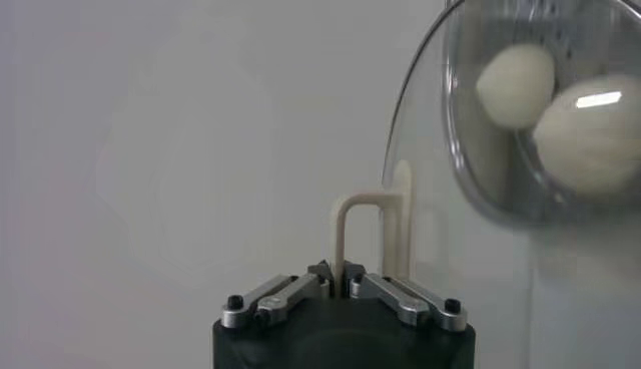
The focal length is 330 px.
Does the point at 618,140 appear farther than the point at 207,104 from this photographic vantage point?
No

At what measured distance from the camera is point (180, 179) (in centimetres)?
54.5

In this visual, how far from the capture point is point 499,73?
292mm

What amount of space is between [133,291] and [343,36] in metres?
0.55

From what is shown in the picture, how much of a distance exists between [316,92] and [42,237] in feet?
1.73

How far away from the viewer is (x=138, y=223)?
1.812ft

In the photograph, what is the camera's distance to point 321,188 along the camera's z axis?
543 mm

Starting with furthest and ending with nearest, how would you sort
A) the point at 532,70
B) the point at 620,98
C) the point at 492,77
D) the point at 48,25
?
the point at 48,25
the point at 492,77
the point at 532,70
the point at 620,98

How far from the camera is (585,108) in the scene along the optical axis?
199 millimetres

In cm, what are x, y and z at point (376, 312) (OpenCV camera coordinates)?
(2.7, 6.2, 16.3)

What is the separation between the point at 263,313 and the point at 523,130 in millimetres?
285

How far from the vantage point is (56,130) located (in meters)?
0.54

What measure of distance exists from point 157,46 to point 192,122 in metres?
0.13

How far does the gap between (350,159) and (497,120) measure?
260mm

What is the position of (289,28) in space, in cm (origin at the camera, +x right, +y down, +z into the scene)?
(-5.0, -24.4, 50.9)

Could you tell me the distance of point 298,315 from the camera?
16.1 centimetres

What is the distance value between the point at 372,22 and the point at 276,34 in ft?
0.49

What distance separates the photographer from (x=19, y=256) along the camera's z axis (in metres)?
0.56

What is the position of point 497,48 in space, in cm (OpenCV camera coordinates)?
(17.2, -13.4, 32.0)

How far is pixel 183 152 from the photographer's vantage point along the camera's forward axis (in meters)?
0.54

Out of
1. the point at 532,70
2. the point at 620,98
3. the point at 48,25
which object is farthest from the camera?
the point at 48,25

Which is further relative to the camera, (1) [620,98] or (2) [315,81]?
(2) [315,81]

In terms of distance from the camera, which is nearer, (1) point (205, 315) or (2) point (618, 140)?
(2) point (618, 140)
